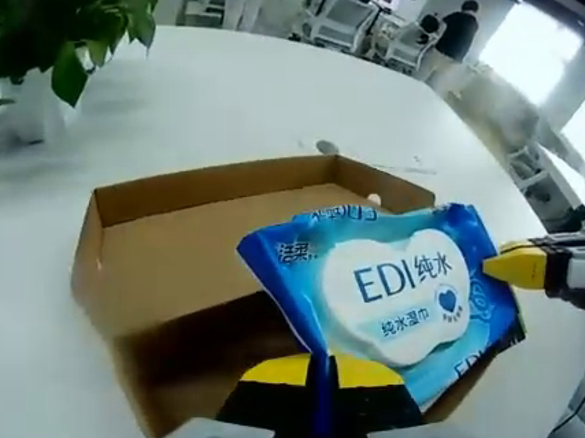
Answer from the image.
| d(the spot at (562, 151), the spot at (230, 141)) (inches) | 179 |
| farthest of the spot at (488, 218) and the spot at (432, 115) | spot at (432, 115) |
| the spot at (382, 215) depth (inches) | 6 |
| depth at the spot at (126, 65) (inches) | 18 |
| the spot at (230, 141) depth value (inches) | 16 |
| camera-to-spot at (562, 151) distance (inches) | 104 |
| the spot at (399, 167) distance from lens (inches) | 20 |
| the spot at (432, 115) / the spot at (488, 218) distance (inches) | 16 |
